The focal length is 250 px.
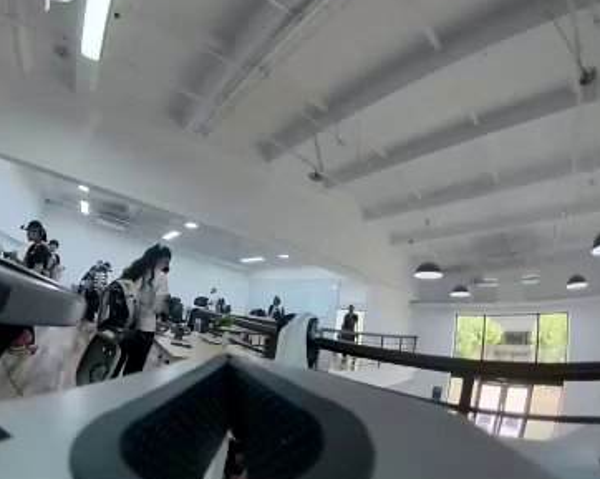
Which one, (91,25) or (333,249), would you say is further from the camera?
(333,249)

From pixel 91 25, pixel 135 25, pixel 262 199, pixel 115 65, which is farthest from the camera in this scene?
pixel 262 199

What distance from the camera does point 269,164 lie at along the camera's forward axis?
13.670 ft

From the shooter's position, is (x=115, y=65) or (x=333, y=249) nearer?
(x=115, y=65)

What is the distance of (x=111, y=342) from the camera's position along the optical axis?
1.363 m

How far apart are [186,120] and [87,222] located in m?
4.206

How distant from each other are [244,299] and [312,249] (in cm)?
237.2

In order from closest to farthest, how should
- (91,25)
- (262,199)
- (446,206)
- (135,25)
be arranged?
1. (91,25)
2. (135,25)
3. (262,199)
4. (446,206)

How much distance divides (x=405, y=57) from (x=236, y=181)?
9.240 feet

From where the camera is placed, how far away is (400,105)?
3.141m

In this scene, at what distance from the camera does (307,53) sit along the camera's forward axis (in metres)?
2.393

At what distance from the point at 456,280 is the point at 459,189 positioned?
3054mm

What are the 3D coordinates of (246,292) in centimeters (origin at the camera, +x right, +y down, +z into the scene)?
(-130.1, 132.4, 601.5)

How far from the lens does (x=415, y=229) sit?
624.8cm

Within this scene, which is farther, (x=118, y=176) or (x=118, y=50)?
(x=118, y=176)

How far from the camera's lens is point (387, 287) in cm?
659.5

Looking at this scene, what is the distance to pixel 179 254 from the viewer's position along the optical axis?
520.7cm

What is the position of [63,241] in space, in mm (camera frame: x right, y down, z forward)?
(-5566, 51, 4314)

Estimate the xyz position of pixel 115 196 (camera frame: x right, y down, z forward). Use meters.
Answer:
(-2.308, -0.562, 2.587)

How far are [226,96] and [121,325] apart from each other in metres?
2.539

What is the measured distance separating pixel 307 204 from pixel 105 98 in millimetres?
3834

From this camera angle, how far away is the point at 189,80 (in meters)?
2.514

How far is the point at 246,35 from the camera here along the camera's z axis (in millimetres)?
1997
